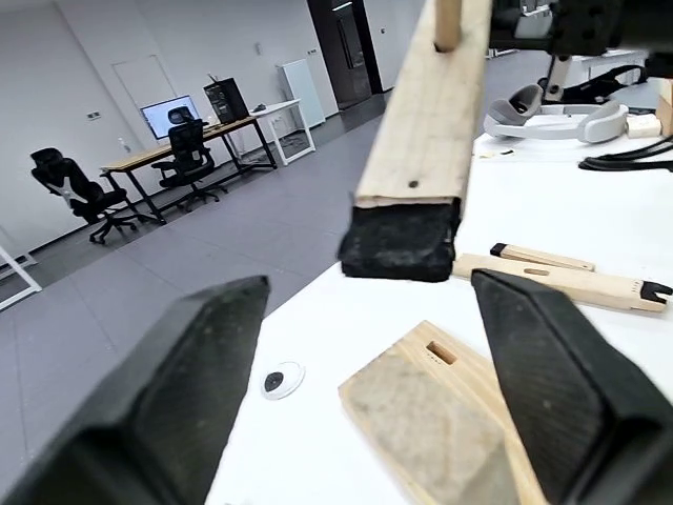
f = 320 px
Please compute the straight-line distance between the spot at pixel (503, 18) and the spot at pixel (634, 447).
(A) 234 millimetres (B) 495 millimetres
(A) 234 millimetres
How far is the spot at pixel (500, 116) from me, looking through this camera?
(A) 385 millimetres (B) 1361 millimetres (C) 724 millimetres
(C) 724 millimetres
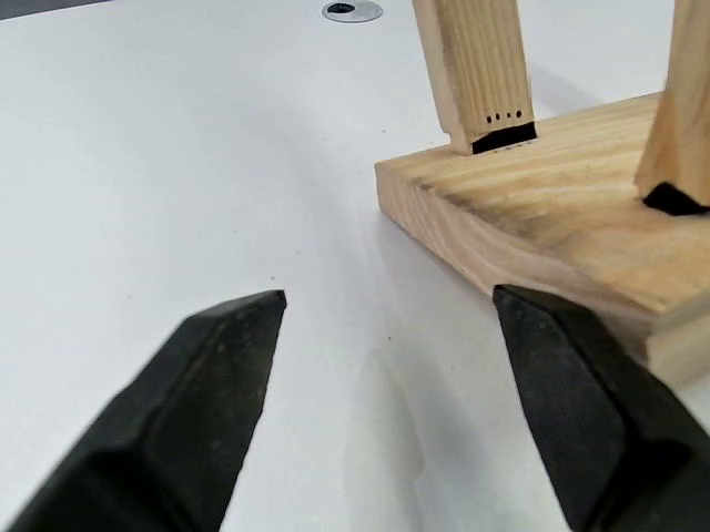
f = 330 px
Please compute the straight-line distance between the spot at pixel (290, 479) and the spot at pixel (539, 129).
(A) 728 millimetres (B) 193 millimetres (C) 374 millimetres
(B) 193 millimetres
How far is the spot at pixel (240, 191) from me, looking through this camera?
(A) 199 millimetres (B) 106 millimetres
(A) 199 millimetres
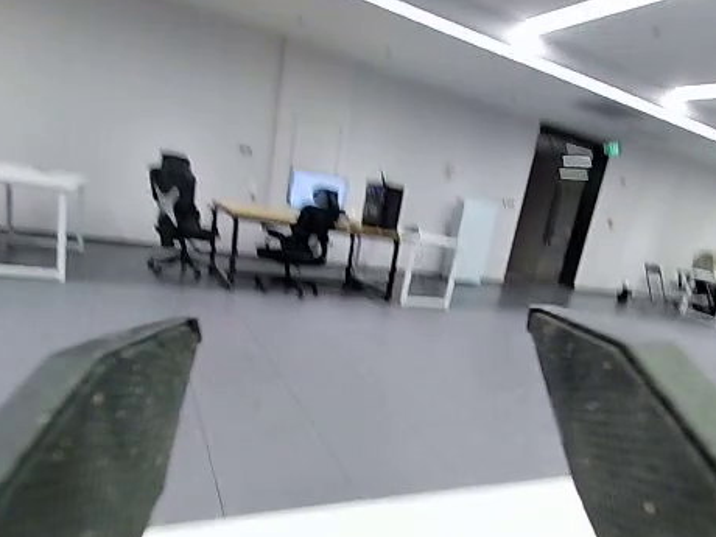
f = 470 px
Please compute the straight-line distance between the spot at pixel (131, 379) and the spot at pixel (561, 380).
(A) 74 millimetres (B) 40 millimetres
(A) 74 millimetres
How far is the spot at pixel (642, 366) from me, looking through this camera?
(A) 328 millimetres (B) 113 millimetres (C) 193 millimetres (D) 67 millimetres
(D) 67 millimetres
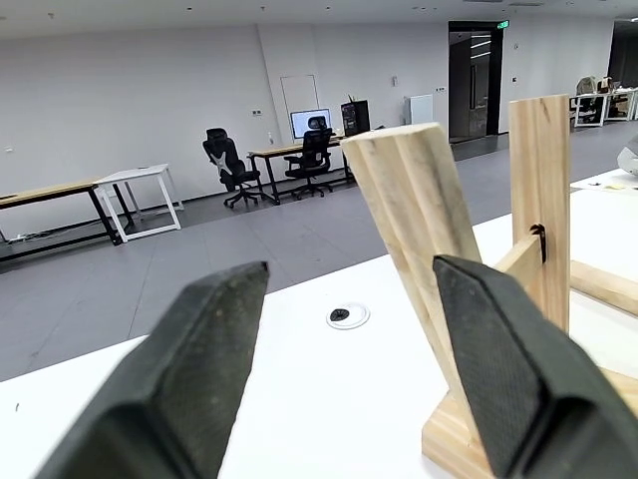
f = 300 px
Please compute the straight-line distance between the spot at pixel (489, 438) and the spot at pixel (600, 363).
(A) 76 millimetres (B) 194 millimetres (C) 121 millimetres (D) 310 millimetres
(D) 310 millimetres
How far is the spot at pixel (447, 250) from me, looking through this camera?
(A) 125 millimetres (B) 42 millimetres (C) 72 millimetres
(A) 125 millimetres
